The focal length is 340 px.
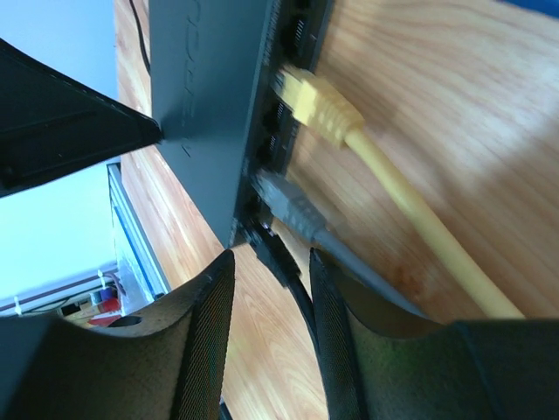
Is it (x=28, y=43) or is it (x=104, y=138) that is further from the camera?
(x=28, y=43)

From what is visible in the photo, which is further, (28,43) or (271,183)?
(28,43)

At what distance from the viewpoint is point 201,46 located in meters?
0.13

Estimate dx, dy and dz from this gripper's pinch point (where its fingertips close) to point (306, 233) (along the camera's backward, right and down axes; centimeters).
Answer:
(2.3, 1.2, -1.1)

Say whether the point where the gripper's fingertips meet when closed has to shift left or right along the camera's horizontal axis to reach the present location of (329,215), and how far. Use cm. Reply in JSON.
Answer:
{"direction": "right", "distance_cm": 2.3}

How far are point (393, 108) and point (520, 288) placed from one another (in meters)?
0.06

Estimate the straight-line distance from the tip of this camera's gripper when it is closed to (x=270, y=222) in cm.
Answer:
1.6

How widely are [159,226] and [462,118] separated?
0.32 meters

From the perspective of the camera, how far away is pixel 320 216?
12.8 centimetres

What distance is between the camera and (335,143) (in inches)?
4.08

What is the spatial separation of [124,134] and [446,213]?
159mm

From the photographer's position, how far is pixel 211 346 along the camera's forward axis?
0.299 feet

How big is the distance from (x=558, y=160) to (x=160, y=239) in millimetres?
353

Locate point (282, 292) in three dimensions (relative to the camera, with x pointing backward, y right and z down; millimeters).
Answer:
(-184, 4, 46)

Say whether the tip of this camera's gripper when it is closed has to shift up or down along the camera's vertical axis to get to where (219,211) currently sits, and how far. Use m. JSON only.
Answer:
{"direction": "up", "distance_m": 0.019}

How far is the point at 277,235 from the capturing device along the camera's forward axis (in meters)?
0.15

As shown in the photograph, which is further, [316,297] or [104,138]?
[104,138]

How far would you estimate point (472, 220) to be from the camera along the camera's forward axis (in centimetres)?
9.0

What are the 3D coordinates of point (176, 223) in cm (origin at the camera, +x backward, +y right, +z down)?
(-30.5, -8.9, 1.4)

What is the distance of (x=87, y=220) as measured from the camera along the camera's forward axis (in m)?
0.56

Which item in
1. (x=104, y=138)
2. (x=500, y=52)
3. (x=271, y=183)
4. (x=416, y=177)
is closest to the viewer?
(x=500, y=52)

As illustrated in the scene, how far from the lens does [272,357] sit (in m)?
0.22

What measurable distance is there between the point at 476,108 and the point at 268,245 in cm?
9.2

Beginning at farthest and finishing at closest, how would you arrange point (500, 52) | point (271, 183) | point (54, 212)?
point (54, 212)
point (271, 183)
point (500, 52)

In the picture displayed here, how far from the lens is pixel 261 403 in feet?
0.83

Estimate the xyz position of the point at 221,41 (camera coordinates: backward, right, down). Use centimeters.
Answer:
(-12.1, -2.0, -6.0)
